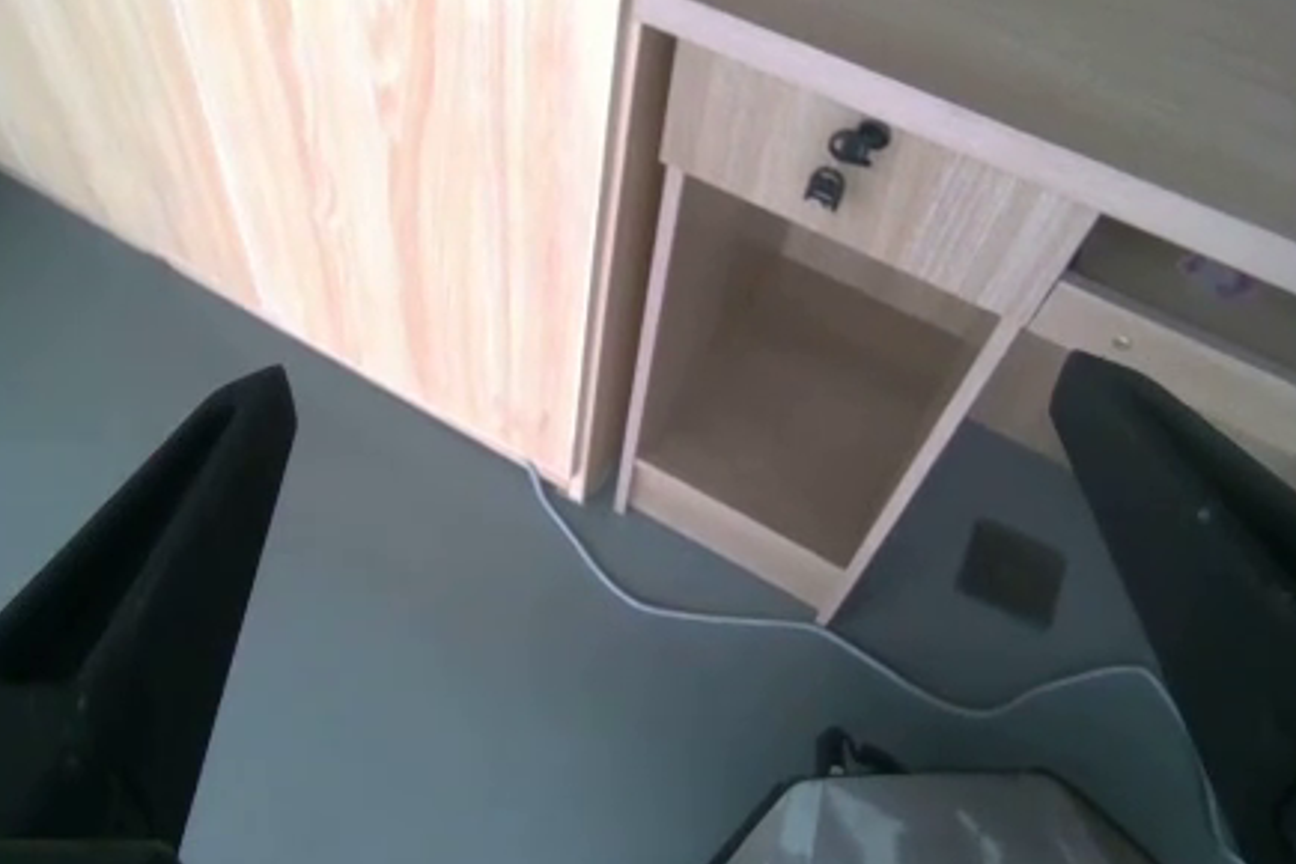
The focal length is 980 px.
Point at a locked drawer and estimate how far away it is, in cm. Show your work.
Position in the image: (865, 183)
Endpoints: (671, 96), (1058, 268)
Size in the image = √((1058 − 671)² + (268 − 96)²) = 424 px
True size ≈ 27.4 cm
Depth = focal length × true size / size in the image = 980 × 27.4 / 424 = 63.3 cm
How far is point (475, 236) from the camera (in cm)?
86.7
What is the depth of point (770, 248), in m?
1.104
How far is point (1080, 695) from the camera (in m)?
1.088
